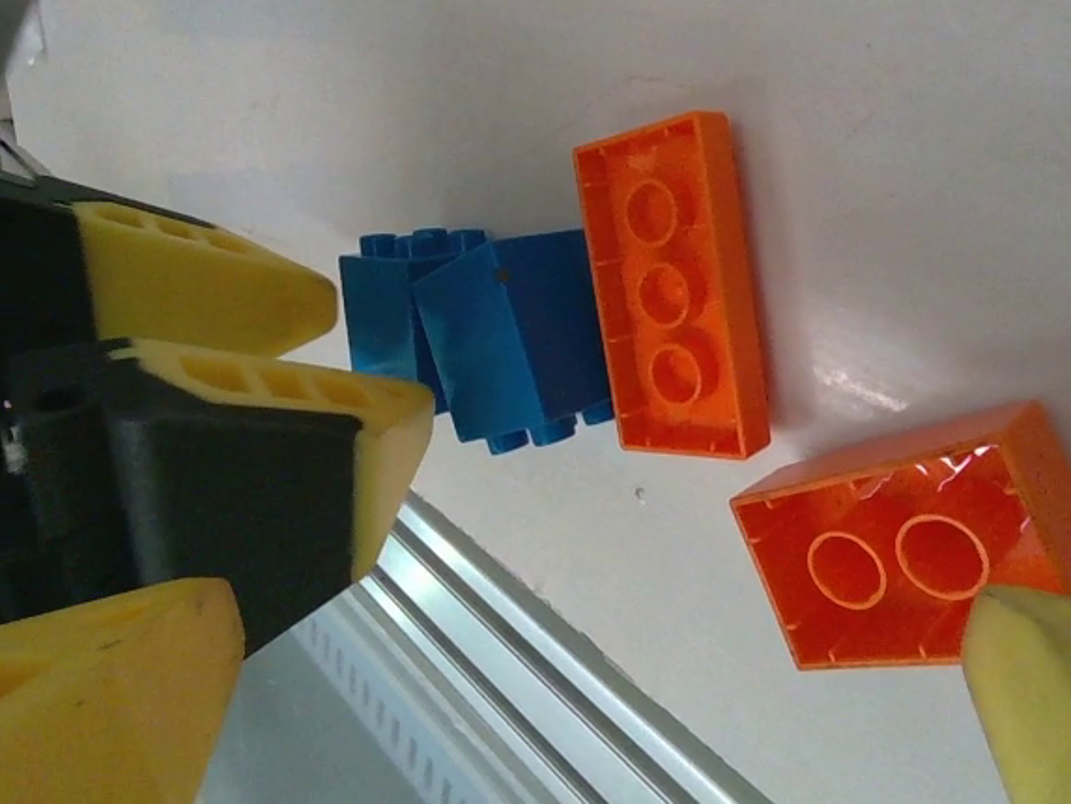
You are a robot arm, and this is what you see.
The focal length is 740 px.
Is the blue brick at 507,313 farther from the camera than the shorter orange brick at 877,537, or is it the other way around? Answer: the blue brick
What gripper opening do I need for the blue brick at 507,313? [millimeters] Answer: about 38 millimeters
